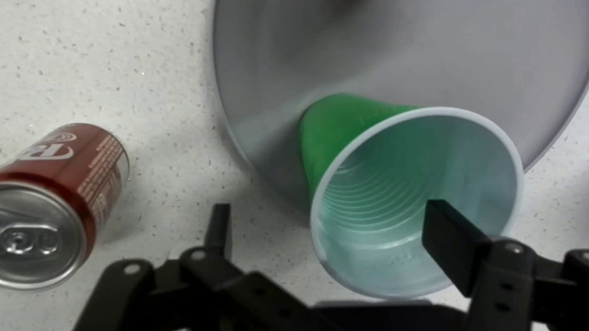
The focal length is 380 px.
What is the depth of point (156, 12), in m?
0.232
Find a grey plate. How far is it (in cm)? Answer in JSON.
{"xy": [485, 54], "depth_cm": 26.4}
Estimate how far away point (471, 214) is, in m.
0.186
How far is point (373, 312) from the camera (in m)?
0.091
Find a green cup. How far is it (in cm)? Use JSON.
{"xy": [394, 157], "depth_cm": 24.3}
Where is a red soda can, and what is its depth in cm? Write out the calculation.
Pixel: (30, 214)
Edge pixels: (11, 160), (81, 264)
Span in pixels = √((81 - 11)² + (264 - 160)²) = 125 px
Physical span ≈ 5.5 cm
Depth = focal length × physical span / span in pixels = 380 × 5.5 / 125 = 16.7 cm
